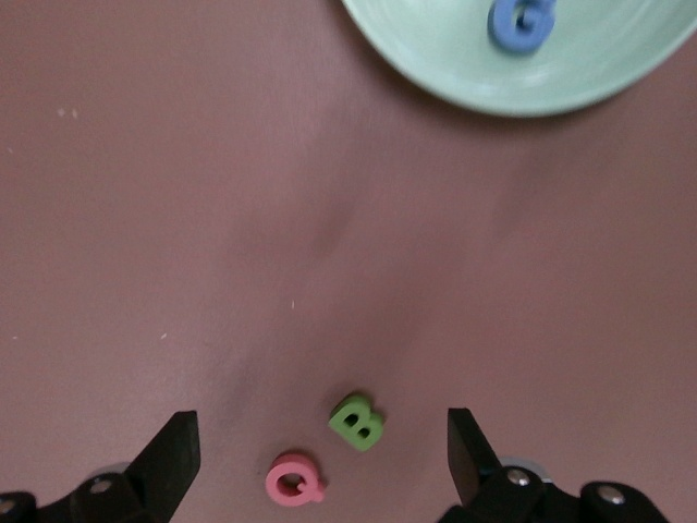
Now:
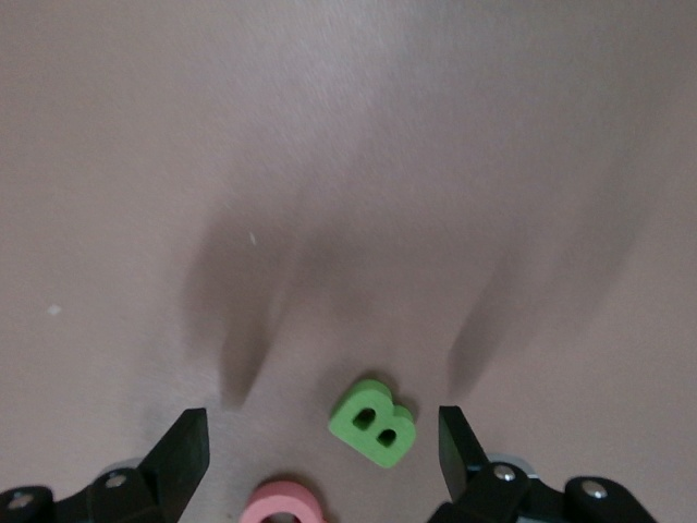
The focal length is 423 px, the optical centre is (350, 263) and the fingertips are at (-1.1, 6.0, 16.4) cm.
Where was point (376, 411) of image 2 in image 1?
[359, 416]
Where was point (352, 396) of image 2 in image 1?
[345, 405]
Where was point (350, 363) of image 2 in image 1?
[346, 384]
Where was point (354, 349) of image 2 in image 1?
[350, 376]
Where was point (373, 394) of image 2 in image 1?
[357, 405]
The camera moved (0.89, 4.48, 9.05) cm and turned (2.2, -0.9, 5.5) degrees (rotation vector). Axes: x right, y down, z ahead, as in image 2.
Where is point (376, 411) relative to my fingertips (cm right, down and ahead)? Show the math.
Same point in image 1: (359, 416)
Lens distortion: small
Without the rotation = (359, 416) rotated by (-2.2, 0.9, -5.5) degrees = (381, 433)
Disparity in y = 433 - 411 = 22 px
Pixels from centre = 433 - 263 = 170 px
Depth = (focal length · move down - pixels from centre · move ahead) / disparity = (423 · 4.48 - 170 · 9.05) / 22 = (1895.04 - 1538.5) / 22 = 356.54 / 22 = 16.2 cm
Right of the camera = (x - centre x) · depth / focal length = (376 - 350) · 16.2 / 423 = 1.0 cm
Down from the camera = (y - centre y) · depth / focal length = (411 - 263) · 16.2 / 423 = 5.7 cm
Offset = (right, down, depth) - fingertips = (1.0, 5.7, 16.2) - (-1.1, 6.0, 16.4) = (2.1, -0.3, -0.2) cm
Is that point where the fingertips would close? maybe
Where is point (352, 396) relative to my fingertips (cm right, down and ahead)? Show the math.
Same point in image 1: (345, 405)
Lens distortion: small
Without the rotation = (345, 405) rotated by (-2.2, 0.9, -5.5) degrees = (366, 423)
Disparity in y = 423 - 396 = 27 px
Pixels from centre = 423 - 263 = 160 px
Depth = (focal length · move down - pixels from centre · move ahead) / disparity = (423 · 4.48 - 160 · 9.05) / 27 = (1895.04 - 1448) / 27 = 447.04 / 27 = 16.6 cm
Right of the camera = (x - centre x) · depth / focal length = (352 - 350) · 16.6 / 423 = 0.1 cm
Down from the camera = (y - centre y) · depth / focal length = (396 - 263) · 16.6 / 423 = 5.2 cm
Offset = (right, down, depth) - fingertips = (0.1, 5.2, 16.6) - (-1.1, 6.0, 16.4) = (1.2, -0.8, 0.2) cm
Is that point where the fingertips would close? yes
